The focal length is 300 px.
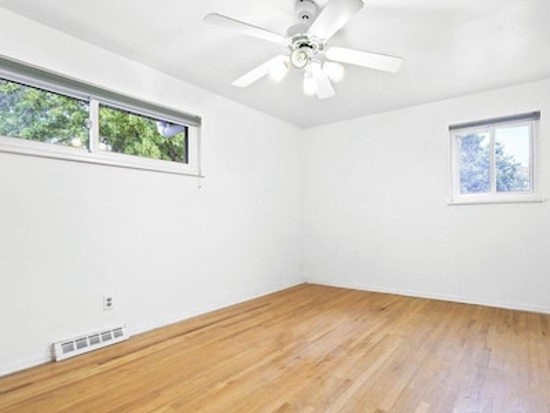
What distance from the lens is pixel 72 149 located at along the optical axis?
8.88 feet

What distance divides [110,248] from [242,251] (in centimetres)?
141

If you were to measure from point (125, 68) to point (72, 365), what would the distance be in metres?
2.39

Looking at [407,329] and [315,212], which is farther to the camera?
[315,212]

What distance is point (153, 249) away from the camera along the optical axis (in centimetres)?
308

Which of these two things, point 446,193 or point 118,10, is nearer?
point 118,10

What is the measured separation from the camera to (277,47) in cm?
254

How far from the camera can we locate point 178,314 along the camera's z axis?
10.5ft

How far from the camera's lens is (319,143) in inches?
182

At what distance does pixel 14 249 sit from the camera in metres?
2.40

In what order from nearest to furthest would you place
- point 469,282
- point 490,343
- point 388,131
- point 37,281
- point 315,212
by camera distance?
point 490,343 → point 37,281 → point 469,282 → point 388,131 → point 315,212

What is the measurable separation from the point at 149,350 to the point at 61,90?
2108 mm

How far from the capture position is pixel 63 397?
6.43 ft

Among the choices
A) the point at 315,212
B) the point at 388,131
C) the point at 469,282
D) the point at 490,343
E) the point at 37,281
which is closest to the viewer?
the point at 490,343

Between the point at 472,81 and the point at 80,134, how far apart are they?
363cm

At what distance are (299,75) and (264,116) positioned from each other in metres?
1.23

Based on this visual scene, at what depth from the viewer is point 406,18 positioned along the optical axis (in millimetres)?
2008

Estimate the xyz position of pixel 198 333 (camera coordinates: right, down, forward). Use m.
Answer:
(-0.62, 1.13, 2.80)

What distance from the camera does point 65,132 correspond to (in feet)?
8.91

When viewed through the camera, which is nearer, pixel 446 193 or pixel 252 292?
pixel 446 193

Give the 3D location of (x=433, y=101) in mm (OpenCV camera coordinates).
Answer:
(1957, -1275, 3408)

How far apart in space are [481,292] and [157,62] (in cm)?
403

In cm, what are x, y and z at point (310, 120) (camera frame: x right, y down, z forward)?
(57, -124, 441)
